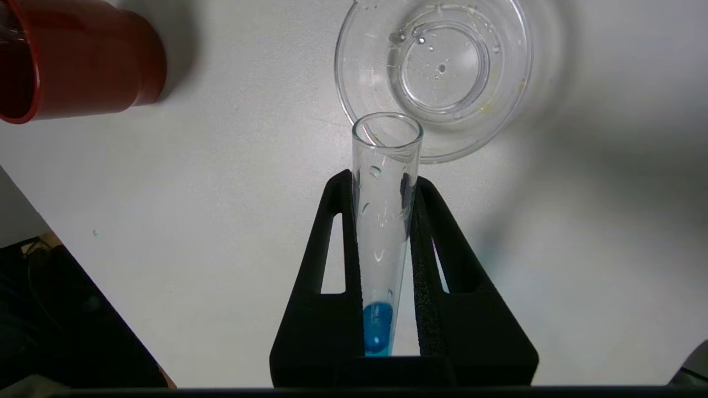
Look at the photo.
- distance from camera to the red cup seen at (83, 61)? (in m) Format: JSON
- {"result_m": 0.209}
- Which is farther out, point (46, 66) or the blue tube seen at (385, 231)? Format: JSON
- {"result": "point (46, 66)"}
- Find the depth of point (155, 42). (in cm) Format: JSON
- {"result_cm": 26.1}
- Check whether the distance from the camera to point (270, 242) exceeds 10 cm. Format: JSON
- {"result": true}
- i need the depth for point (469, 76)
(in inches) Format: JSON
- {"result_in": 7.5}
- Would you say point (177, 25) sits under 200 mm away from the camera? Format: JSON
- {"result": false}
